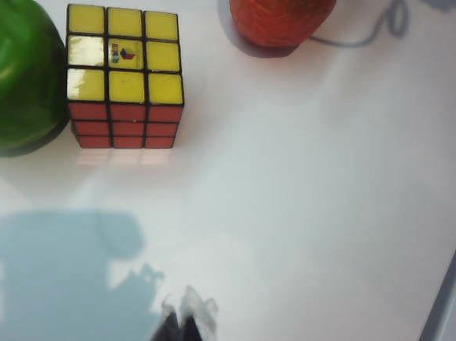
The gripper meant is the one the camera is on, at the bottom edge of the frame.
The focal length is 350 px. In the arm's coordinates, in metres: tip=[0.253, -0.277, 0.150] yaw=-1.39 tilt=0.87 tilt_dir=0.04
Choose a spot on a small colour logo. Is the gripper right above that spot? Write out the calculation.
Small colour logo: at (122, 53)
Where the gripper would land: (162, 322)
Gap right in the image ~ -0.033 m
Gap up in the image ~ 0.127 m
Image right, in the arm's axes = (cos(yaw), sin(yaw)) = (cos(-1.39), sin(-1.39)) = (0.180, -0.984)
Image up, in the arm's axes = (-sin(yaw), cos(yaw)) = (0.984, 0.180)
Move = gap right * image right + gap up * image up = -0.033 * (0.180, -0.984) + 0.127 * (0.984, 0.180) = (0.119, 0.055) m
New position = tip + move = (0.253, -0.277) + (0.119, 0.055) = (0.372, -0.222) m
Length of the move = sqrt(0.119**2 + 0.055**2) = 0.131 m
Lined up (within 0.02 m)? 0.131 >= 0.02, so no
